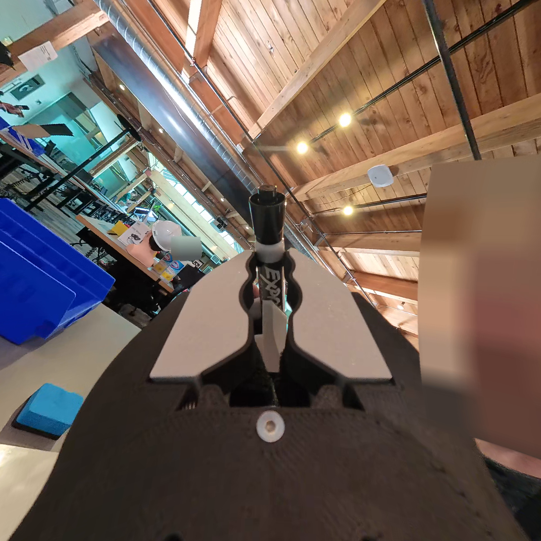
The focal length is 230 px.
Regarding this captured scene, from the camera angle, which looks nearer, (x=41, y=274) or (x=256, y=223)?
(x=256, y=223)

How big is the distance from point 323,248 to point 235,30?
11.439 ft

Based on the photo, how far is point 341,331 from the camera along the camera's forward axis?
7.6 centimetres

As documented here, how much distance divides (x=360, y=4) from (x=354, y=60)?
0.65m

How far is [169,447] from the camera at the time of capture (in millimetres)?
46

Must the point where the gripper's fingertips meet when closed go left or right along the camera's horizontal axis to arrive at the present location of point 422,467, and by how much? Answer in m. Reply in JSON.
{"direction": "right", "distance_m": 0.028}

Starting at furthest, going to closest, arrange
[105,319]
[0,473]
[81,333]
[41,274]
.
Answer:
[105,319], [81,333], [41,274], [0,473]

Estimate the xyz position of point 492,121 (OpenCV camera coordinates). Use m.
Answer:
(1.688, -1.135, 1.727)

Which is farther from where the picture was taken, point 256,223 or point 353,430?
point 256,223

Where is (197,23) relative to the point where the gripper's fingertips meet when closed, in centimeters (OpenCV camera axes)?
(-84.2, -281.8, 246.0)

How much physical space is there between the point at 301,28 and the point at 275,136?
1.44 meters

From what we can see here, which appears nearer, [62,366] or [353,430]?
[353,430]

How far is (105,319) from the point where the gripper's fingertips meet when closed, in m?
0.62

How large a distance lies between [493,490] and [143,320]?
3.52m

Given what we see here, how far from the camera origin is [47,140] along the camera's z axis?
16.162 ft

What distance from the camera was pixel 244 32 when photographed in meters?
2.70

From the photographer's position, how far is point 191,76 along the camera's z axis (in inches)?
134.77

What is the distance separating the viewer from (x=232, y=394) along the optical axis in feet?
0.48

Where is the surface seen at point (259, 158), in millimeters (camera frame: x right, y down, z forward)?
(-204, -2050, 4165)

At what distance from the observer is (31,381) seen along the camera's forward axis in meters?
0.29

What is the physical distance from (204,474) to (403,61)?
2.88 meters

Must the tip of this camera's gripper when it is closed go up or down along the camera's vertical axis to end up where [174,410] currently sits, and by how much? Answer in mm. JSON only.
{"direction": "down", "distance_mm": 45}

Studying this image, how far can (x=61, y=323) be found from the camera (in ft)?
1.12

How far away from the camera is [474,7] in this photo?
1492mm

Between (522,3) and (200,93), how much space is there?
3789 millimetres

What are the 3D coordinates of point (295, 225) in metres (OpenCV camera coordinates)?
(0.501, -0.898, 4.505)

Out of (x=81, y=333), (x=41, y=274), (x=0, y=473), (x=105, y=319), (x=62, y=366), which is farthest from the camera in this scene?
(x=105, y=319)
